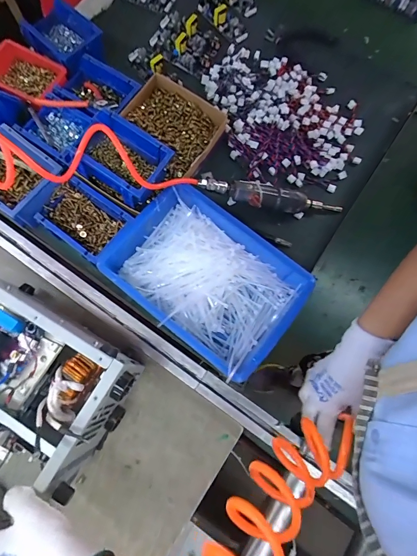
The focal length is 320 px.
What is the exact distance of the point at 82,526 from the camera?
19.47 inches

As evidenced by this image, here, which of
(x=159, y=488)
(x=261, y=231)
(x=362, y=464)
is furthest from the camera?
(x=261, y=231)

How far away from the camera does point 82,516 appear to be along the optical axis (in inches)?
19.53

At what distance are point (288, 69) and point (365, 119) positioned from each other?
203 mm

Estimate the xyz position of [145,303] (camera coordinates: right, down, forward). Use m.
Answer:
(-0.097, 0.039, 0.489)

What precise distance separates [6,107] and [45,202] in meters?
0.218

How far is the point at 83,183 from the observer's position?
552 mm

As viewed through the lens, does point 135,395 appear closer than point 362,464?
No

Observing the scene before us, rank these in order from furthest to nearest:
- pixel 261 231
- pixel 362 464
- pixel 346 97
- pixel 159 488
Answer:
pixel 346 97 > pixel 261 231 > pixel 159 488 > pixel 362 464

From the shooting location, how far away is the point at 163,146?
0.512 metres

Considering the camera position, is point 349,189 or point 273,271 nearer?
point 273,271

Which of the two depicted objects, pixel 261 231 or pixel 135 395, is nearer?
pixel 135 395

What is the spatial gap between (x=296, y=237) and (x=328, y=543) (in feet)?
3.430

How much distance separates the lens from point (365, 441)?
0.294 m

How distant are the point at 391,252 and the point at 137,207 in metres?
1.660

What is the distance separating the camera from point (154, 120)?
0.617 metres

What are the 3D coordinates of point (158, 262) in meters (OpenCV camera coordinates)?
(-0.087, -0.027, 0.552)

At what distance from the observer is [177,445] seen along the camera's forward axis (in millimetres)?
527

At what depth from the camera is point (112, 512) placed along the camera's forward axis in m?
0.502

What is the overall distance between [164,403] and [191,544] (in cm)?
40.1

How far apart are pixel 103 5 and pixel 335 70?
0.575 m

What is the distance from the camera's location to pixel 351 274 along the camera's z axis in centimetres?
147.1

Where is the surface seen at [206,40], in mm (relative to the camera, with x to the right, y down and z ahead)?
(-5, -519, 697)
